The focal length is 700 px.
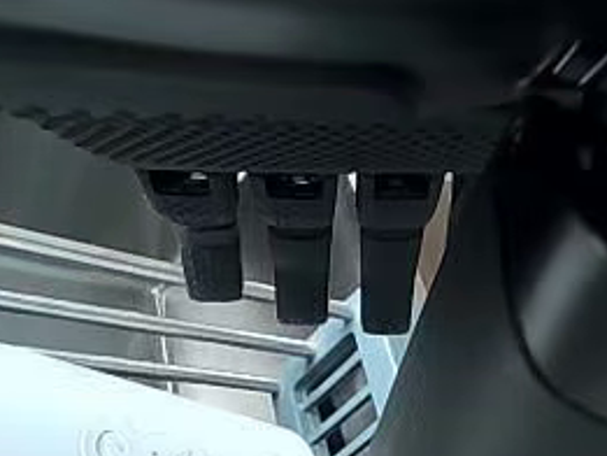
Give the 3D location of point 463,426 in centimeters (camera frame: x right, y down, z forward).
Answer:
(1.6, 2.0, 6.7)

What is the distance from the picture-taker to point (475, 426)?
0.066 meters

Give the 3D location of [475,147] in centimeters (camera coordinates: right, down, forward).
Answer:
(1.9, -0.9, 7.5)

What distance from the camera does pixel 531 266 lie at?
59 mm

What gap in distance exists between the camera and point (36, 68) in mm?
66

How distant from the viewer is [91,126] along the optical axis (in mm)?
81

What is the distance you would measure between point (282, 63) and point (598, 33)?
26 millimetres

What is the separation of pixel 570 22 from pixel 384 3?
1.5 cm

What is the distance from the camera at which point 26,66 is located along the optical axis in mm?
66

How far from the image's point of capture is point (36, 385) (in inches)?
7.59

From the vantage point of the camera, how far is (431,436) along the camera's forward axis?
0.071 metres

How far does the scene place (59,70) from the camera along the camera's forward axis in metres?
0.066

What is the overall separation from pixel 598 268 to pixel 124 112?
0.164 ft

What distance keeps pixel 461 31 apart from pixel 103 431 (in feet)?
0.549

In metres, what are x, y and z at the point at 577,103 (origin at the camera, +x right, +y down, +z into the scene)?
(0.025, -0.011, 0.062)

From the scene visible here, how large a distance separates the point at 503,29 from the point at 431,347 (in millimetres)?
32

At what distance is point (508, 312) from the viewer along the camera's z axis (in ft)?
0.201
